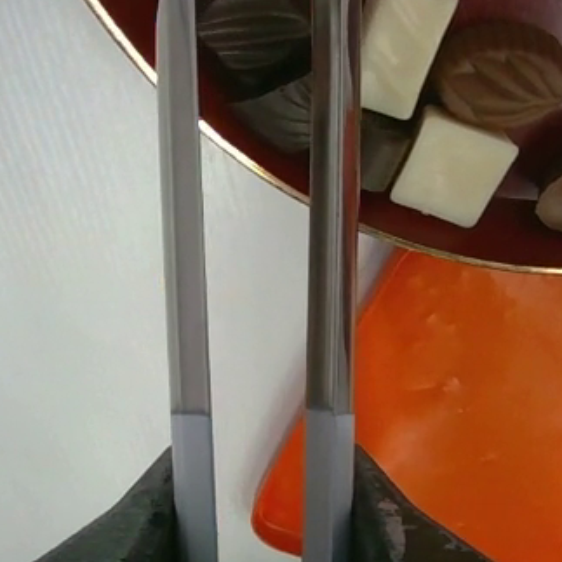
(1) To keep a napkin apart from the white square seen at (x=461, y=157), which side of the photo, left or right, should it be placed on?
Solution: left
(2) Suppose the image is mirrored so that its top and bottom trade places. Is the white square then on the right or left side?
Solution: right
